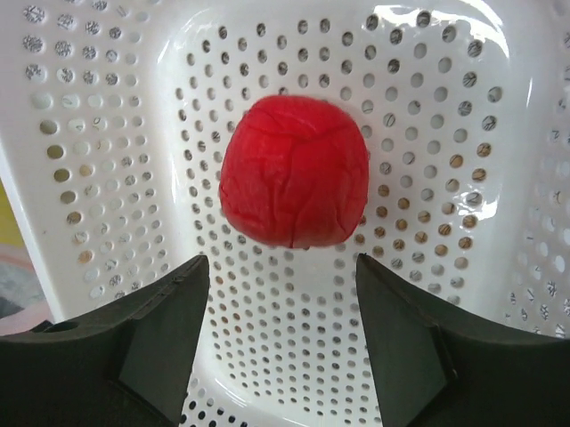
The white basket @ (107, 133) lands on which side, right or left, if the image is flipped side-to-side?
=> Right.
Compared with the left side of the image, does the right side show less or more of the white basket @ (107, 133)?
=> Less.
